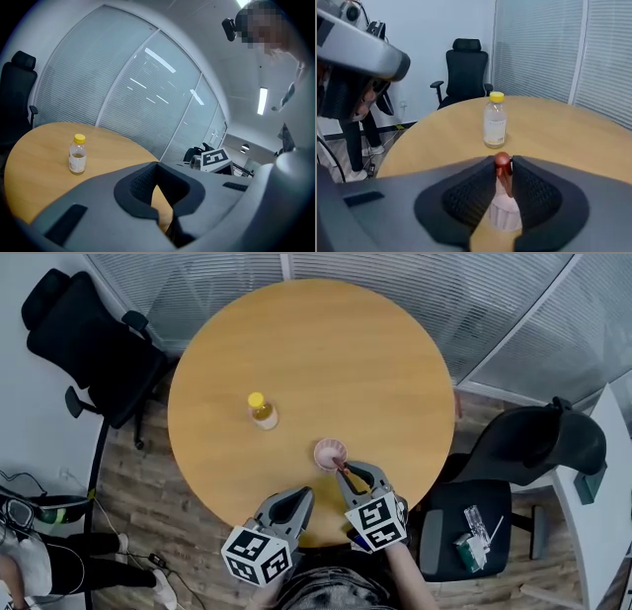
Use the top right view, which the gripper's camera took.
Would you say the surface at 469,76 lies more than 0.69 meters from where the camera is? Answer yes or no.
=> yes
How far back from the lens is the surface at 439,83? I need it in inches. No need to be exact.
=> around 56 inches
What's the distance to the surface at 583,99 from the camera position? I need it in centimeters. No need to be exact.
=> around 64 centimeters
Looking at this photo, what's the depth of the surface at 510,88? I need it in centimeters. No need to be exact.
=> around 133 centimeters
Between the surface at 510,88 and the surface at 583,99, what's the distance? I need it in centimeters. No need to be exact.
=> around 79 centimeters
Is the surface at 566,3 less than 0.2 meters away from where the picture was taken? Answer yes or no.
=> no
